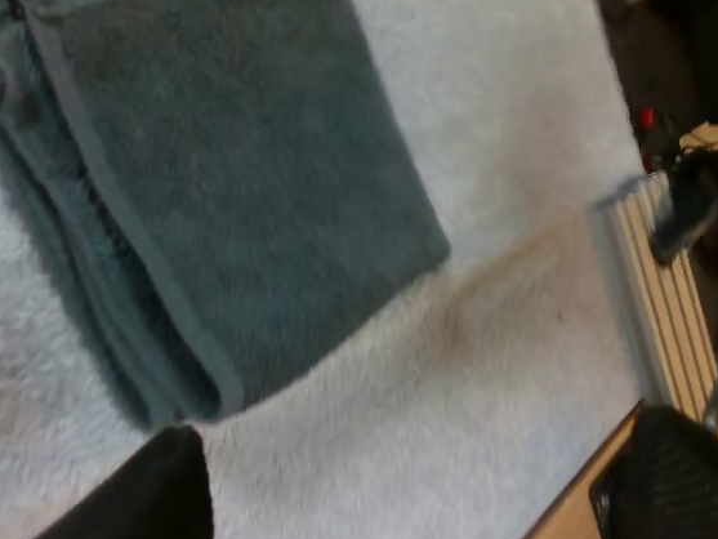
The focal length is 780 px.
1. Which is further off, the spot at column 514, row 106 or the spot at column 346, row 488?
The spot at column 514, row 106
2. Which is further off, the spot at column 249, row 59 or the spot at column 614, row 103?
The spot at column 614, row 103
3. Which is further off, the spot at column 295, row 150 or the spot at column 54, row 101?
The spot at column 295, row 150
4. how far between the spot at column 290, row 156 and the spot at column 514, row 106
6.0 inches
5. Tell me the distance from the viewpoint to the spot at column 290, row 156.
10.5 inches
